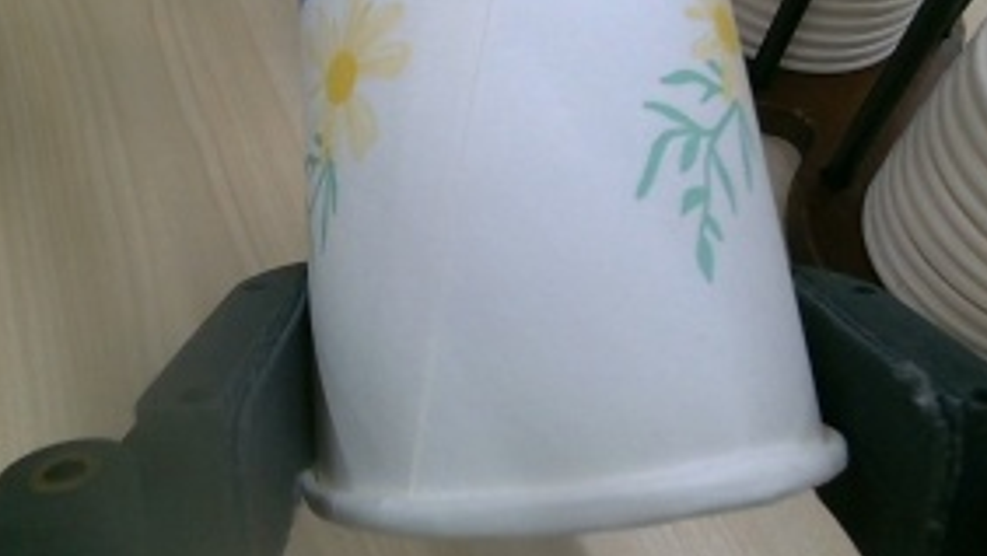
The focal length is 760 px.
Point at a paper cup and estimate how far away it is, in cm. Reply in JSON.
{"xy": [558, 333], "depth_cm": 5.8}
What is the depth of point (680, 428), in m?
0.057
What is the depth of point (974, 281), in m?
0.155
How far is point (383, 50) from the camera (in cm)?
6.7
